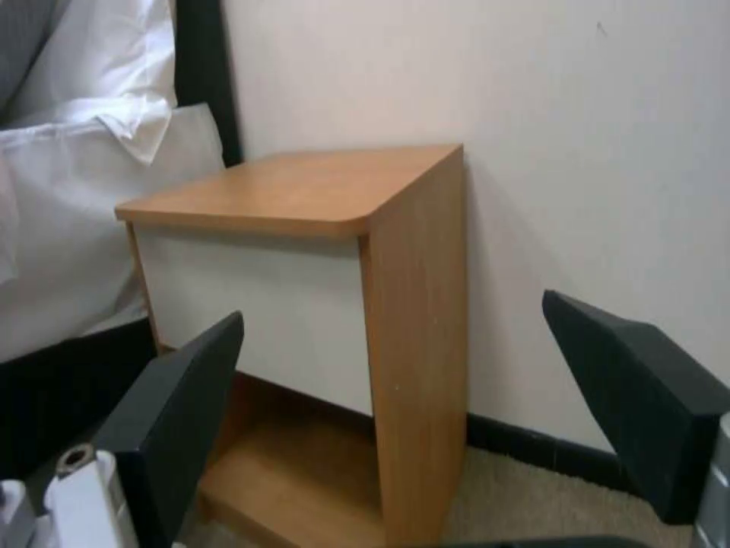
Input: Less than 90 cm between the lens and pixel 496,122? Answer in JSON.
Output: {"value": true}
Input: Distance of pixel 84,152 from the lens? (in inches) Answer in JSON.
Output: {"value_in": 20.8}
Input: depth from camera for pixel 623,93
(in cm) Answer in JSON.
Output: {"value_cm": 47.1}
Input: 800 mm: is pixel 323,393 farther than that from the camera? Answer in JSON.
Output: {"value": false}
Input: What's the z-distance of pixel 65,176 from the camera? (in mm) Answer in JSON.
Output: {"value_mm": 505}
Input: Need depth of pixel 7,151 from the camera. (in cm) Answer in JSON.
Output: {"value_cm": 45.4}
